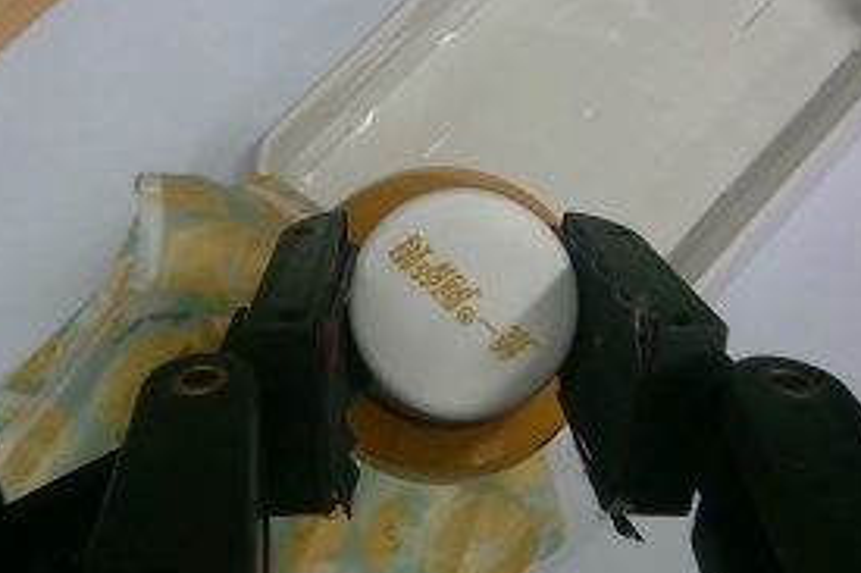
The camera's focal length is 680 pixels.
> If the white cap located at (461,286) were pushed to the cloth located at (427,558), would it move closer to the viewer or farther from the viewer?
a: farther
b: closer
a
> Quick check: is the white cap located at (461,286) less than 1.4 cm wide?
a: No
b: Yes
a
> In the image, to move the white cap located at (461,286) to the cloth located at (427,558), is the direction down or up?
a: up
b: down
b
